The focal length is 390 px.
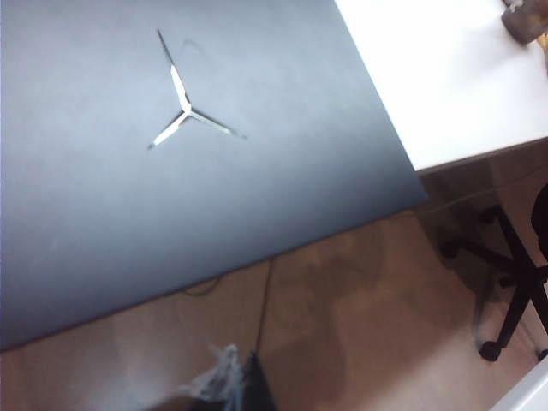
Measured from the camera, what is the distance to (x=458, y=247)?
1531 millimetres

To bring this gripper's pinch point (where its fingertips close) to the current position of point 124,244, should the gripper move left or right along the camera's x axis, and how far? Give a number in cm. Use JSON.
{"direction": "left", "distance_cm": 6.1}

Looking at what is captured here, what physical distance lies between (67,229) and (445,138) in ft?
1.192

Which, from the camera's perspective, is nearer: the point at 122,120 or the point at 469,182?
the point at 122,120

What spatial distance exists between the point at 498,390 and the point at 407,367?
429mm

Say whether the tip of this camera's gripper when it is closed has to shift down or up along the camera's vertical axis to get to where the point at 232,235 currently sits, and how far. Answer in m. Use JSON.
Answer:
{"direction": "up", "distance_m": 0.023}

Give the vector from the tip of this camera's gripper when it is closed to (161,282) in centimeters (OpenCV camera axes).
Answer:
(-4.6, -0.3, 8.4)

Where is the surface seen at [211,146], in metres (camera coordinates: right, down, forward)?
(-0.040, -0.034, 0.220)

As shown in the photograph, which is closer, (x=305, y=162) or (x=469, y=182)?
(x=305, y=162)

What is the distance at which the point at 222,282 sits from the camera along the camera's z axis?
39.97 inches

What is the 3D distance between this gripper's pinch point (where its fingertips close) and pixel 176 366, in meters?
0.883

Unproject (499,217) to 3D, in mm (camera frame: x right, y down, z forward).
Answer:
(944, 49, 1691)

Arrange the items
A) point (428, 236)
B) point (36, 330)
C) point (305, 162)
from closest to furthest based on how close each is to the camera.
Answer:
point (36, 330) < point (305, 162) < point (428, 236)

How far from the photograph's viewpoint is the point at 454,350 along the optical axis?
1352 millimetres

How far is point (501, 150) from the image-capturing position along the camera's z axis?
0.473 metres

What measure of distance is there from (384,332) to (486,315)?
0.549 m

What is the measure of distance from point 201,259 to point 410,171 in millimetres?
194

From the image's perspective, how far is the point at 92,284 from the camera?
6.40 inches

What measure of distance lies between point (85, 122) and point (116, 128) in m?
0.014

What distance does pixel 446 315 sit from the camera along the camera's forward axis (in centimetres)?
140.6

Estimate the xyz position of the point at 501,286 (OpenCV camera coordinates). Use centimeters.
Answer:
(91.9, 33.4, 163.4)

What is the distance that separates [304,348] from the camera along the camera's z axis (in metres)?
1.069

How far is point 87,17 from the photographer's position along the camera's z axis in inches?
8.17

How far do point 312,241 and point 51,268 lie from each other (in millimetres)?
137

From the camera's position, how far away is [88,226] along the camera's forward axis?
0.559 feet

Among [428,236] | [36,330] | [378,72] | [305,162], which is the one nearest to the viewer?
[36,330]
